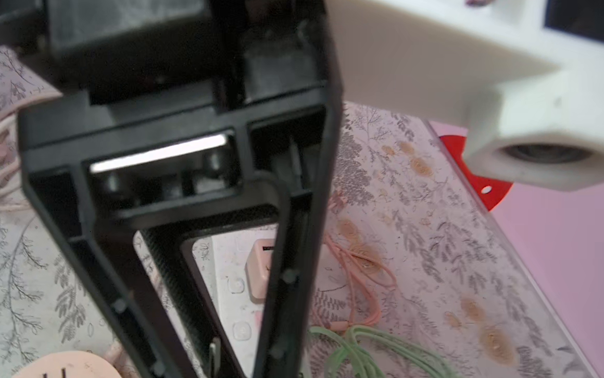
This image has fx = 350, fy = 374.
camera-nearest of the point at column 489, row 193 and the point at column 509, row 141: The point at column 509, row 141.
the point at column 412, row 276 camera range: 46.2 centimetres.
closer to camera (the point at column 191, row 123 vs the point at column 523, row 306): The point at column 191, row 123.
